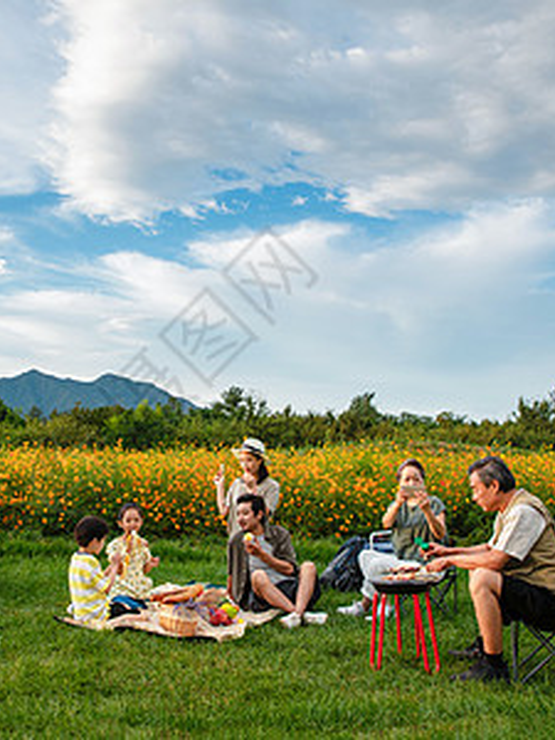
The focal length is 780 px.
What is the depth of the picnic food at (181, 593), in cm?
623.4
